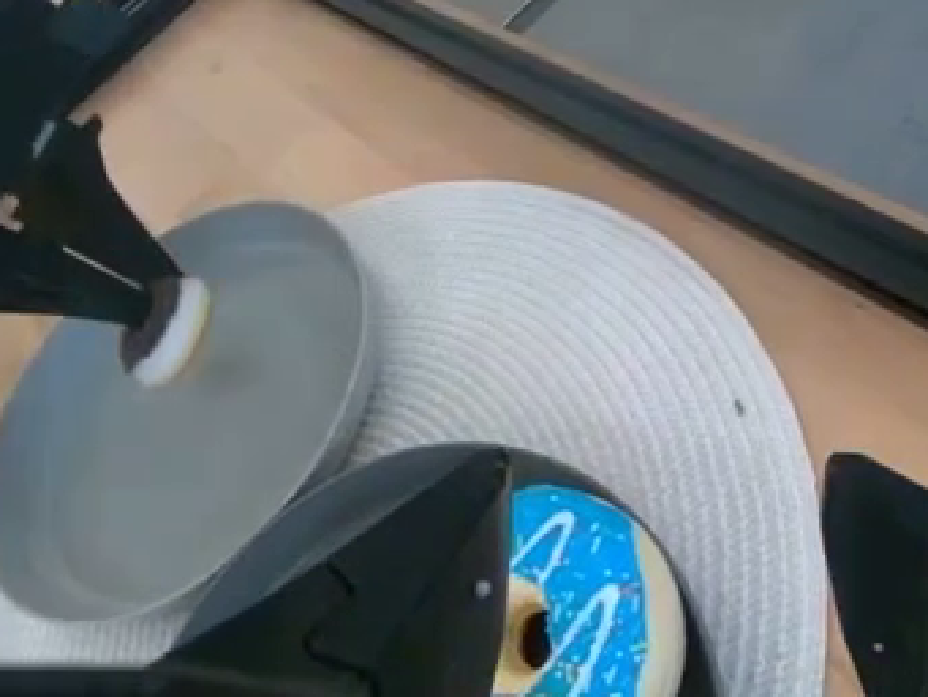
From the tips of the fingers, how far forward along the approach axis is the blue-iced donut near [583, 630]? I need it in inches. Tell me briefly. Looks like 3.3 in.
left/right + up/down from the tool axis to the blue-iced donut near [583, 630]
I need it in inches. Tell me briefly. Approximately 0.4 in to the left and 3.2 in down.
